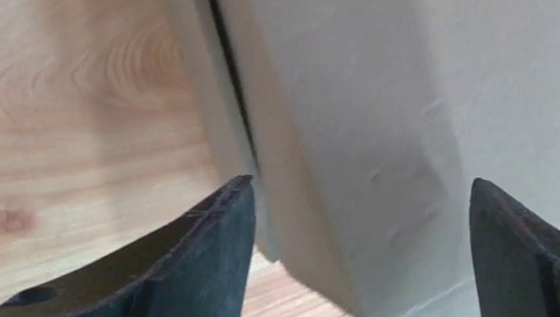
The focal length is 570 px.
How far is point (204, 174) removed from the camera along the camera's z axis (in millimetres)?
263

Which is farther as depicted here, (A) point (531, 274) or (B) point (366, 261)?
(B) point (366, 261)

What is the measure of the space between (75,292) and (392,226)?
0.290 ft

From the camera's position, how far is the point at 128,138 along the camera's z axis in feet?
0.803

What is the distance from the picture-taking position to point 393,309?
14.8 cm

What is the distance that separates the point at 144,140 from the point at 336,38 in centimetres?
12.6

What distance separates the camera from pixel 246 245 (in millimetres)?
137

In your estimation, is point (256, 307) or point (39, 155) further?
point (256, 307)

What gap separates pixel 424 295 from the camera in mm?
150

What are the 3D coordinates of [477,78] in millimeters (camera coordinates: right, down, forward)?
(57, -23, 155)

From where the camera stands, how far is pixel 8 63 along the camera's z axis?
21.9cm

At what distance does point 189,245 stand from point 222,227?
0.053 ft

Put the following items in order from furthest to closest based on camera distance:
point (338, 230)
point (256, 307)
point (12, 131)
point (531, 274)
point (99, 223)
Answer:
point (256, 307) → point (99, 223) → point (12, 131) → point (338, 230) → point (531, 274)

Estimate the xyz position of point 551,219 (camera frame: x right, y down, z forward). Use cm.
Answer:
(8.3, 1.9, 16.3)

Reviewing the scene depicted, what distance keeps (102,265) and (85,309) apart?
2.7 centimetres

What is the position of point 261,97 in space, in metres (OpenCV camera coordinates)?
(-0.004, -0.017, 0.154)

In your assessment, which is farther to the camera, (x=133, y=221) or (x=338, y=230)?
(x=133, y=221)

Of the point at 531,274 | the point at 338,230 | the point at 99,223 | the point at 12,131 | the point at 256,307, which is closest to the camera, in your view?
the point at 531,274

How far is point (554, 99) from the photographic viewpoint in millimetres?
162

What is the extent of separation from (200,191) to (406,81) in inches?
5.48

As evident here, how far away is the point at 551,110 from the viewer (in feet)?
0.531

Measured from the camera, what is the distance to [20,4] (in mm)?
214

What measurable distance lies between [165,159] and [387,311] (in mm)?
136
